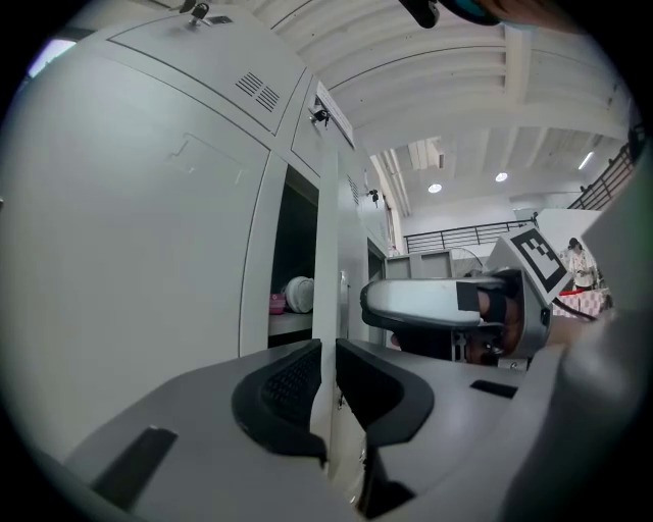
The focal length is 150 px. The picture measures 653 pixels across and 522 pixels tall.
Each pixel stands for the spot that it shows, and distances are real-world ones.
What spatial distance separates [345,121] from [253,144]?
1.613 ft

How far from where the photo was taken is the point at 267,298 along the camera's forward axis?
14.0 centimetres

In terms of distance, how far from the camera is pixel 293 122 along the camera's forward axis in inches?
8.05

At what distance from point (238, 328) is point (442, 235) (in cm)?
661.0

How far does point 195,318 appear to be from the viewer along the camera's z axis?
86mm

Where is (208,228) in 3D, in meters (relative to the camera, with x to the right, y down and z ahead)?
(-0.092, -0.025, 0.103)

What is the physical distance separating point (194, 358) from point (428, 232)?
659.1cm

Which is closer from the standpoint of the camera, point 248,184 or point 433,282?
point 433,282

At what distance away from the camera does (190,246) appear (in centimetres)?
9.0

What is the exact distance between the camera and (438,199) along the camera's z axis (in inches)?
189.67

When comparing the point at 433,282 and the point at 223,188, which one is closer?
the point at 433,282

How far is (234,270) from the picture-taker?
117 millimetres

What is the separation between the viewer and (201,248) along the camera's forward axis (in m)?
0.097

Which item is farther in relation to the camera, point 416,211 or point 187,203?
point 416,211

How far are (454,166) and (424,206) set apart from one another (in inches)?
72.90

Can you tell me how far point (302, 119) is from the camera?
22.6cm

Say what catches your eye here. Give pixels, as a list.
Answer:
- locker door [327,297]

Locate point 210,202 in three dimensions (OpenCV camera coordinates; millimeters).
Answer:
(-94, -48, 105)
